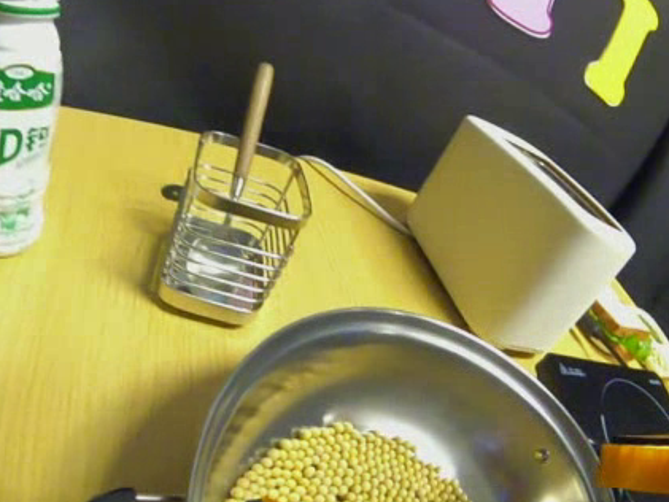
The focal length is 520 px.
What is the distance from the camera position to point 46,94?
244 millimetres

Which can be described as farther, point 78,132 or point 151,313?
point 78,132

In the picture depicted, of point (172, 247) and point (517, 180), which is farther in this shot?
point (517, 180)

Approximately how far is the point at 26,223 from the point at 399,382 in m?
0.269

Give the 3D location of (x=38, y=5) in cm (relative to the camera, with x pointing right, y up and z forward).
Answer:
(-14.4, 16.1, 21.6)

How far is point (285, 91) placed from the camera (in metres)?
0.638

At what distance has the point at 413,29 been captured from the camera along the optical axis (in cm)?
65.9

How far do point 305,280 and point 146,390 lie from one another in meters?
0.199

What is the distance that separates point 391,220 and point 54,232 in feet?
1.281

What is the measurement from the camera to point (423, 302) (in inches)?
19.56

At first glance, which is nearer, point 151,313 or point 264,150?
point 151,313

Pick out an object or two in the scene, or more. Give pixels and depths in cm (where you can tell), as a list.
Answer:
- white toaster (514, 231): 45.8 cm
- steel pot (522, 447): 32.1 cm
- wire utensil holder (231, 231)
- white bottle (7, 121): 23.2 cm
- black induction cooktop (631, 421)

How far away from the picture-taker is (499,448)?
326 mm

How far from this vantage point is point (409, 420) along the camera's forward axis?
326 mm

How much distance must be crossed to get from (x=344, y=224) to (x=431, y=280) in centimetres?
11.6

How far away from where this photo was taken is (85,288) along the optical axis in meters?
0.298

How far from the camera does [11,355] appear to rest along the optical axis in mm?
226

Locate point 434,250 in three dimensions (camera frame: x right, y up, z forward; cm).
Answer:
(11.3, 0.2, 55.7)
